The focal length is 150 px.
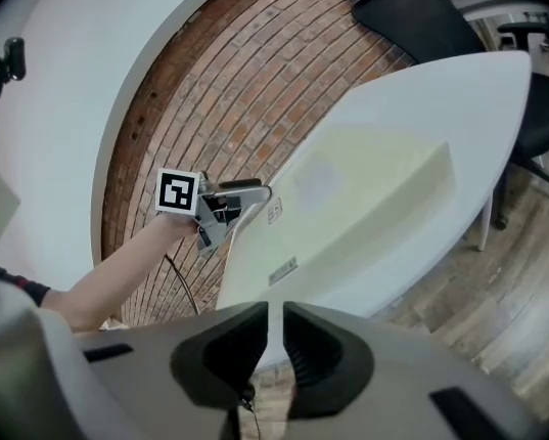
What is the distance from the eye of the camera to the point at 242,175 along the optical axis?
0.625 meters

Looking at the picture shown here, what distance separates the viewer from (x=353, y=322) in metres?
0.070

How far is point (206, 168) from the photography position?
0.594 metres

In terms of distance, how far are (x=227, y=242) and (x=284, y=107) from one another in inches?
25.86

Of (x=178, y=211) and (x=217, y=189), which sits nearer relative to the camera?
(x=178, y=211)

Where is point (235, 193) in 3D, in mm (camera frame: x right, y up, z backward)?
(-62, 42, -240)

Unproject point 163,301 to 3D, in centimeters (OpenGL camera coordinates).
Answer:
(-93.3, -67.2, -101.7)

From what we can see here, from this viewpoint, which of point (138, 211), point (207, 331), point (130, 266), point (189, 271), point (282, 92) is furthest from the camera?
point (189, 271)

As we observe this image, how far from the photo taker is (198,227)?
254 millimetres

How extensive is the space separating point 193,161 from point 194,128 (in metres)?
0.131

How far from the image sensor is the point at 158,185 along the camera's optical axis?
19.0 cm

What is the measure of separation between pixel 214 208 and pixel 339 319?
234 millimetres

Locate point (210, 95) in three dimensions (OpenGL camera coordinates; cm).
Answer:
(-23.7, 46.9, -46.7)

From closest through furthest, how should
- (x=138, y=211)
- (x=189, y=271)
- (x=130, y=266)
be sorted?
(x=130, y=266) < (x=138, y=211) < (x=189, y=271)

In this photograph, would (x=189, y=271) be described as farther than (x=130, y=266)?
Yes

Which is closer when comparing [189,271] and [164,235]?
[164,235]

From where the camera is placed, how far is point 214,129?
52.8 centimetres

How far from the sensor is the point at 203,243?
269 millimetres

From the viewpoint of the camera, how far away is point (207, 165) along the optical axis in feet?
1.933

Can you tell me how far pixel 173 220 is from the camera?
233 mm

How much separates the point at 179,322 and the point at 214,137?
2.088ft

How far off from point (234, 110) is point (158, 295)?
53.59 inches

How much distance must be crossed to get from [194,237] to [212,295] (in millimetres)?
503
